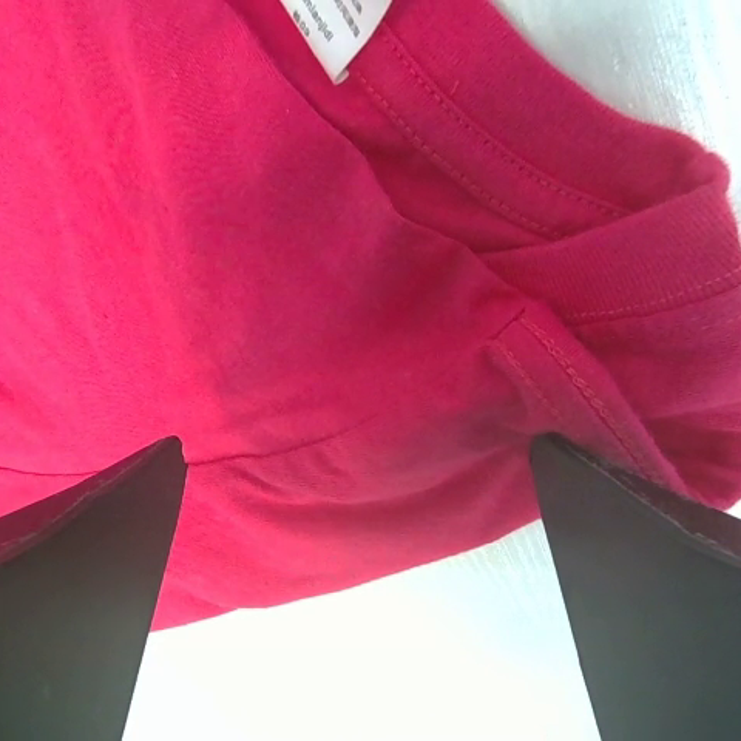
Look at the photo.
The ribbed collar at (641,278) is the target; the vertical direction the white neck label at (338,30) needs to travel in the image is down.
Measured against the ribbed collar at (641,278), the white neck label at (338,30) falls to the left in the image.
